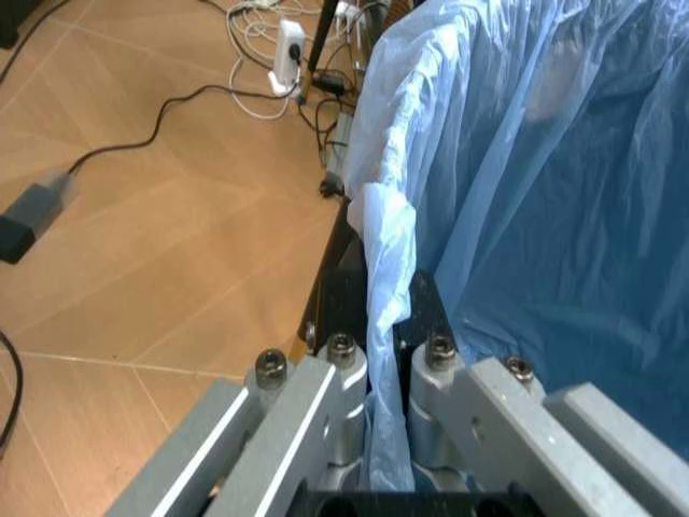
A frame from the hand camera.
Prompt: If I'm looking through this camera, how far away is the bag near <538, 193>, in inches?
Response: ~7.7 in

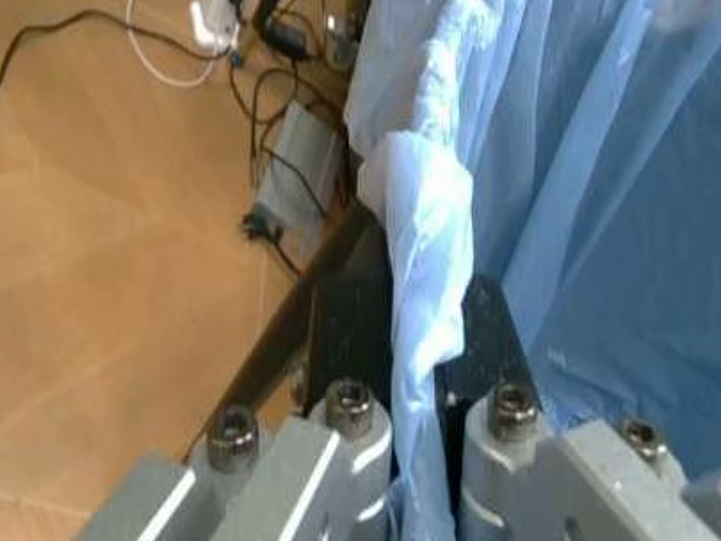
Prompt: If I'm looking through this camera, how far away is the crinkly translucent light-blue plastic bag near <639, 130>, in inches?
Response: ~7.6 in

